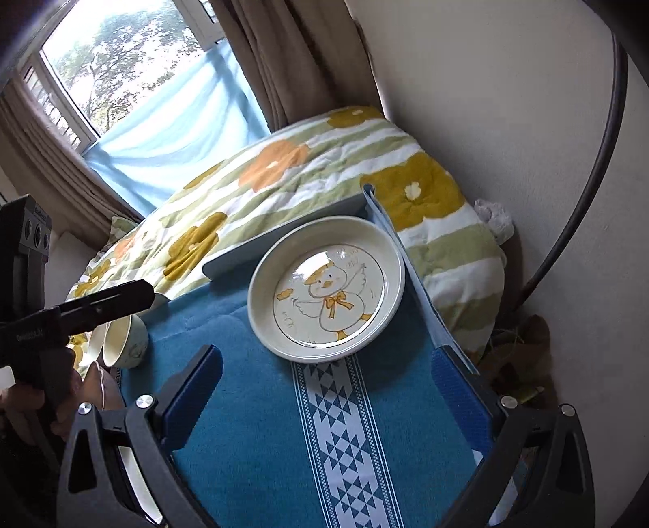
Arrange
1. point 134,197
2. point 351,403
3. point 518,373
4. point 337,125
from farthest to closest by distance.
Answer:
point 134,197, point 337,125, point 518,373, point 351,403

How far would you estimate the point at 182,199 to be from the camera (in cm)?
99.7

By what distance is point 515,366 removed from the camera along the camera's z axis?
0.512 metres

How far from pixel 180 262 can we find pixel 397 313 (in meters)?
0.778

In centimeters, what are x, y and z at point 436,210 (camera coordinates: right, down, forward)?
(24.7, -14.7, 50.1)

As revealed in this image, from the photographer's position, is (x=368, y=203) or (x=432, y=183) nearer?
(x=368, y=203)

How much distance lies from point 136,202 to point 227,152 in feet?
2.548

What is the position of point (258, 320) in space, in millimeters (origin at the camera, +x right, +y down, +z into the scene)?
(-75, 49, 270)

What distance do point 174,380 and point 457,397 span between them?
109mm

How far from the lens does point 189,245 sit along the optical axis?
0.791 meters

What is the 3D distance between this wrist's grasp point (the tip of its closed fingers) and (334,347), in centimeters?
11.2

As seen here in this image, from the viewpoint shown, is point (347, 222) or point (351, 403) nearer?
point (351, 403)

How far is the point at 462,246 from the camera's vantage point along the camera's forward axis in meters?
0.440

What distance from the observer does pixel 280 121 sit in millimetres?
1096

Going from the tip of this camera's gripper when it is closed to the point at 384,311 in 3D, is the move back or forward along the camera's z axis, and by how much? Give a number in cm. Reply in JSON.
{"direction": "forward", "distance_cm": 10.2}

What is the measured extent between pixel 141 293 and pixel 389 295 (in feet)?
0.714

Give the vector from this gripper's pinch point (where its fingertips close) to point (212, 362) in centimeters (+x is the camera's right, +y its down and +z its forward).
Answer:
(-5.1, 0.2, -3.1)

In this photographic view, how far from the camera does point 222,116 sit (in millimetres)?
1125

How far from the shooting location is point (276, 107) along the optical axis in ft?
3.369

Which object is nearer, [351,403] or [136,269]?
[351,403]

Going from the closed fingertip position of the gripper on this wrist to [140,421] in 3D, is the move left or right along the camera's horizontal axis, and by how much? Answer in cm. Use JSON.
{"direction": "left", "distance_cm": 5.8}

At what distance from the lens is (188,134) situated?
44.51 inches

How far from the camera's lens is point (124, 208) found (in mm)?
1273

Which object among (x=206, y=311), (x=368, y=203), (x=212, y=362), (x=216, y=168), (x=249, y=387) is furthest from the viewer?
(x=216, y=168)

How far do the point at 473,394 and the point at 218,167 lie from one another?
4.004 ft

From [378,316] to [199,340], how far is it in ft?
0.837

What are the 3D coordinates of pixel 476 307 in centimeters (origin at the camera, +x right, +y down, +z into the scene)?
(29.4, 6.0, 41.7)
